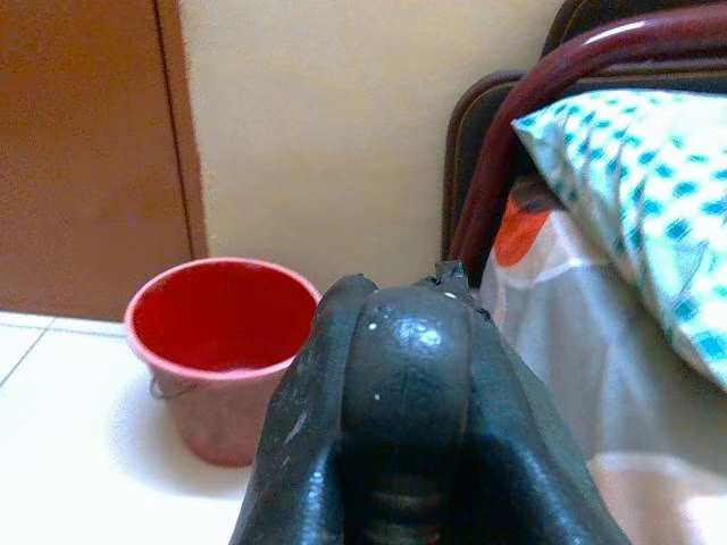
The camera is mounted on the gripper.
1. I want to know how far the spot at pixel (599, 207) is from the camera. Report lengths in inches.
16.6 in
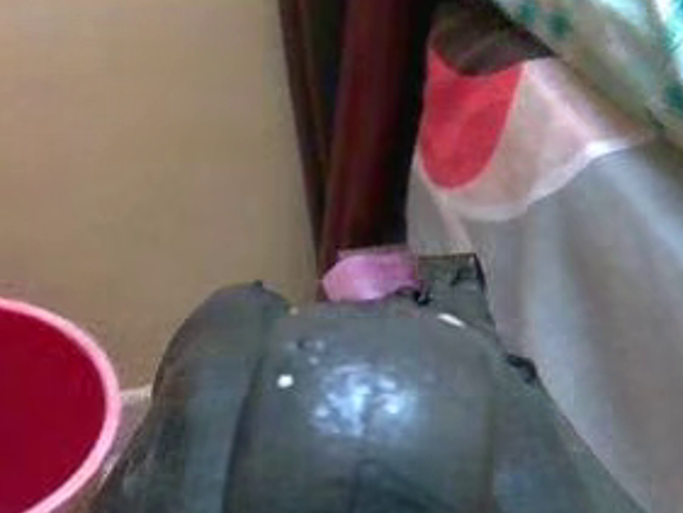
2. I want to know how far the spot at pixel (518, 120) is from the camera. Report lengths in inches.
22.9 in
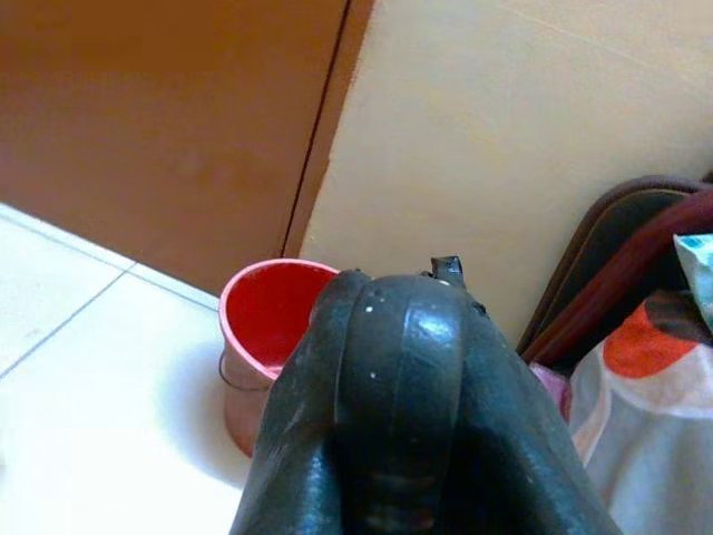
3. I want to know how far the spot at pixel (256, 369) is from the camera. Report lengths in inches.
23.9 in
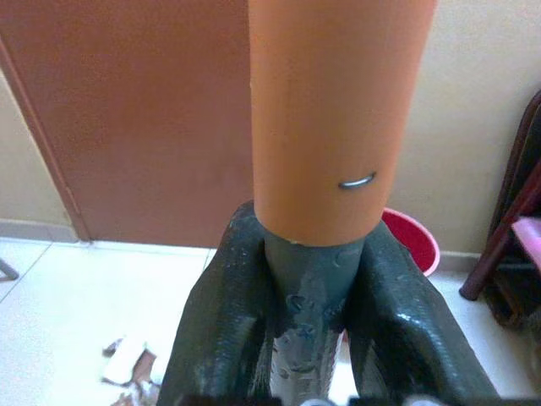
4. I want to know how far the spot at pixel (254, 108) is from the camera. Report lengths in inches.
2.3 in
